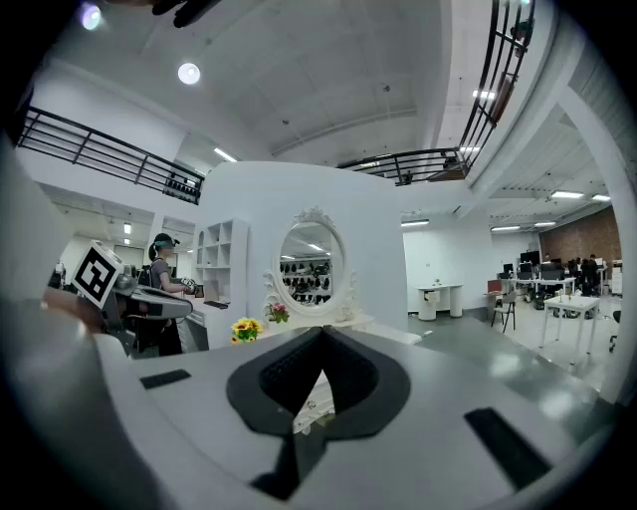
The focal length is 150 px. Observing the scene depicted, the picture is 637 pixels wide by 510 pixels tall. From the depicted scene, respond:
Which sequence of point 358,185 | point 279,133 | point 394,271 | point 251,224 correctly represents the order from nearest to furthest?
1. point 394,271
2. point 358,185
3. point 251,224
4. point 279,133

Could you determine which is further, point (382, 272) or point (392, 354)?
point (382, 272)

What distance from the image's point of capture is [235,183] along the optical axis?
2.330 metres

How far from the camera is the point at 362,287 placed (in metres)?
1.196

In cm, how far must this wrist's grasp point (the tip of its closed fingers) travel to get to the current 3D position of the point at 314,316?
87.2

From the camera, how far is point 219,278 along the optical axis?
6.428 ft

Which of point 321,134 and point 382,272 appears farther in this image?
point 321,134

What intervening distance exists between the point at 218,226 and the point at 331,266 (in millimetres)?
1879

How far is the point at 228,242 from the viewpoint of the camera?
70.68 inches

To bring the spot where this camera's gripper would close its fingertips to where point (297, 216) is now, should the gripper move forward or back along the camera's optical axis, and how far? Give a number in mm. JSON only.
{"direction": "forward", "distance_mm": 838}

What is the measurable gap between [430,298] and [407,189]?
2.518m

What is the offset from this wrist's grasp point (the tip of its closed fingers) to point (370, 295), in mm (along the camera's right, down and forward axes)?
(403, 292, 1079)

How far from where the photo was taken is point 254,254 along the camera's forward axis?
6.277ft

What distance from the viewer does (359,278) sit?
1204mm

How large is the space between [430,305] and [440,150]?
355.8 centimetres

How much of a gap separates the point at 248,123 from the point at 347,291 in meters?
5.892

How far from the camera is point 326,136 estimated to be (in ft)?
14.929

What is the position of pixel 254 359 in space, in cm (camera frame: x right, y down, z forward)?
(-3.3, 5.2, 6.1)

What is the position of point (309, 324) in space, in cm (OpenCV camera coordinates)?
(-8.7, 44.8, 89.8)

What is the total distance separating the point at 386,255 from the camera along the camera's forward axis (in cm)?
124.0

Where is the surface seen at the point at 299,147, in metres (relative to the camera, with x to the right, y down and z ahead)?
(-0.892, -3.993, 4.963)

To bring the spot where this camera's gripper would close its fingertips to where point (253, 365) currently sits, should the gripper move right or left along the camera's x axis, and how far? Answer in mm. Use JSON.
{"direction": "left", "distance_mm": 25}

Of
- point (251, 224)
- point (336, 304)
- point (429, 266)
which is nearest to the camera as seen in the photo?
point (336, 304)

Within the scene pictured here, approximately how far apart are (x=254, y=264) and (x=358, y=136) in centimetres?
547.4

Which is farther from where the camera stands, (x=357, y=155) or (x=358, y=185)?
(x=357, y=155)

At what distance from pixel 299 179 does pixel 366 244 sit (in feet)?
4.096

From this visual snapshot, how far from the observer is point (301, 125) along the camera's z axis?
407.2 centimetres
